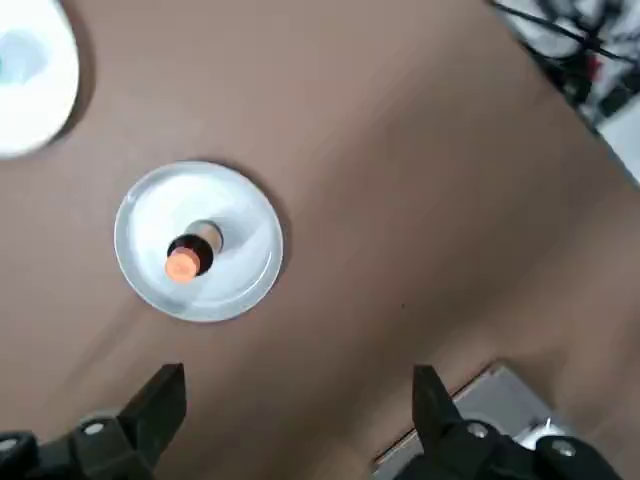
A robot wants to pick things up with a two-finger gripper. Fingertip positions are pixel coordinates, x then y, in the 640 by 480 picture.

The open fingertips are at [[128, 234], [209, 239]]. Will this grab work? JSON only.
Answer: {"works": false, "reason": "slips"}

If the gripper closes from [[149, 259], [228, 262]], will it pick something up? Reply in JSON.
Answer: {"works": true}

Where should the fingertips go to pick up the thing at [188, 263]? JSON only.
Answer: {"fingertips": [[181, 223], [202, 284]]}

